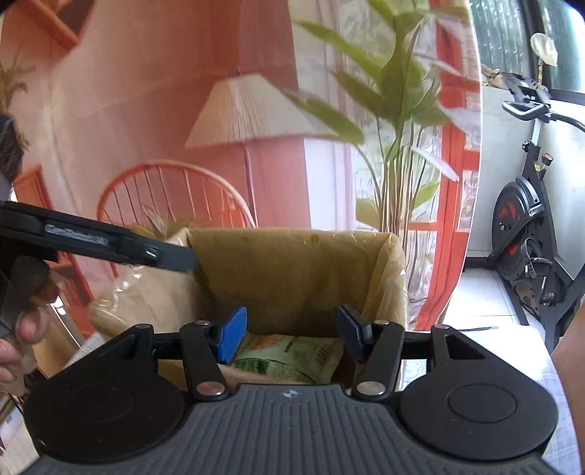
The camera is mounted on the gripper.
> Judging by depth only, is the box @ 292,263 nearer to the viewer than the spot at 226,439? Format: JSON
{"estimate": false}
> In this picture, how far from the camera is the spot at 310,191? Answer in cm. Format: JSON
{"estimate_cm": 53.2}
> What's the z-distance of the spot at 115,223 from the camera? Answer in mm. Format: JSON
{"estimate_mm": 559}
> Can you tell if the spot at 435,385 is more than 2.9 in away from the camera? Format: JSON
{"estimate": false}
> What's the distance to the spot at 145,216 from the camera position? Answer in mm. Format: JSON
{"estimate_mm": 552}
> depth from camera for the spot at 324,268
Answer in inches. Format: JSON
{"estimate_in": 13.0}
